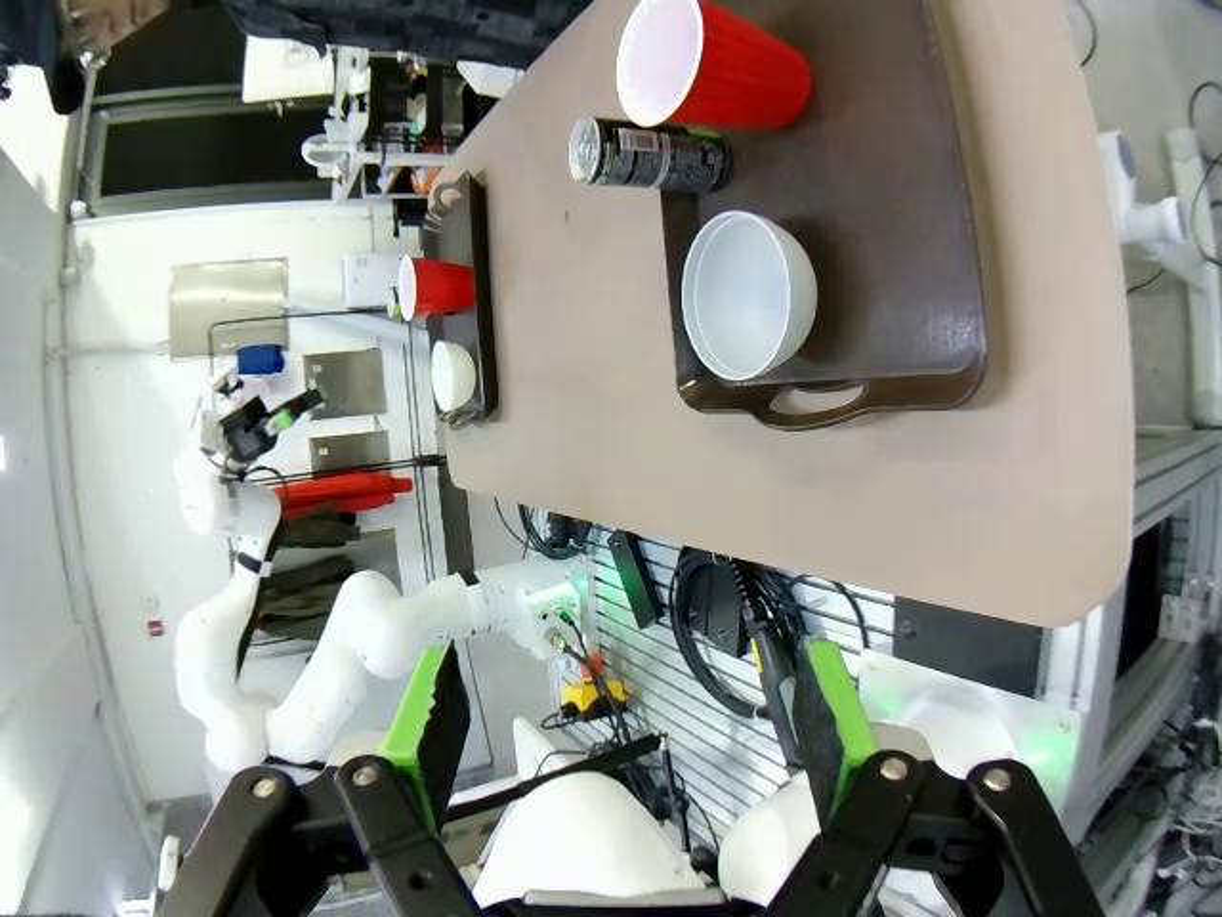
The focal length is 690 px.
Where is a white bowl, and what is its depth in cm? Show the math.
Location: (749, 276)
Edges: (749, 214), (749, 379)
Apparent size = 379 - 214 = 165 px
Physical size: about 11.2 cm
Depth = focal length * physical size / apparent size = 690 * 11.2 / 165 = 46.8 cm
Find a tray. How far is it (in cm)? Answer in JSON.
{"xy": [863, 180], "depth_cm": 40.0}
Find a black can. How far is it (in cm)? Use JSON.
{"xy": [608, 151], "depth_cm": 44.9}
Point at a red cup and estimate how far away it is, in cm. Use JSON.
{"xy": [434, 287], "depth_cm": 97.7}
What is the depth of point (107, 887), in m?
2.711
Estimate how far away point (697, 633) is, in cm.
88.6
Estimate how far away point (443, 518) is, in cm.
467.0
